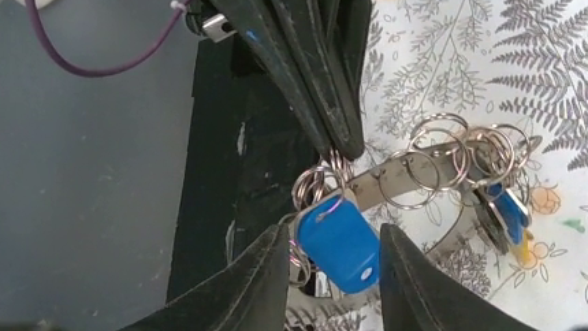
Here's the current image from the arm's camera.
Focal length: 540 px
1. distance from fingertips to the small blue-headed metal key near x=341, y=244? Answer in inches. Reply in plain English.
Distance is 0.9 inches.
